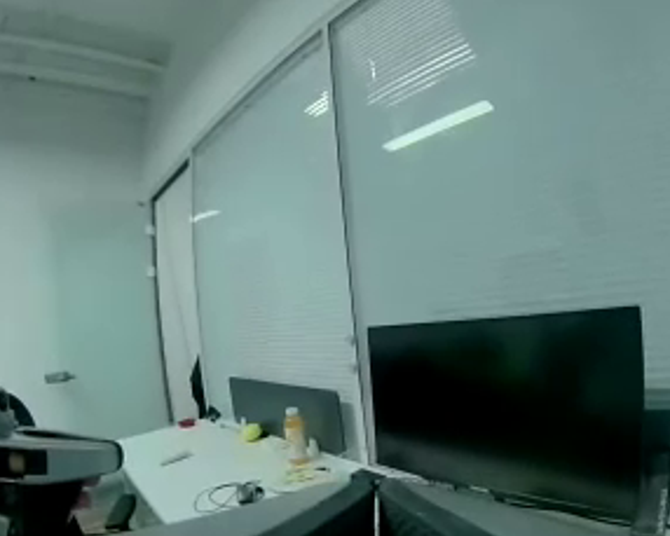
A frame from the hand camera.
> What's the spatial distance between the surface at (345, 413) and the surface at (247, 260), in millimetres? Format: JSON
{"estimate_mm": 824}
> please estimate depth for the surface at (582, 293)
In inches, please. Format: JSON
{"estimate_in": 24.7}
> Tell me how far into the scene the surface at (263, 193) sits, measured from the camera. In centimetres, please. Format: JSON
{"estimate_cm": 152.6}
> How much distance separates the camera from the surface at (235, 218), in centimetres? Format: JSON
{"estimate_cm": 169.5}
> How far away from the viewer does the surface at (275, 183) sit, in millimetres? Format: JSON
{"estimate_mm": 1459}
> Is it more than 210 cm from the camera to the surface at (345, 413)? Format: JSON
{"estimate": false}
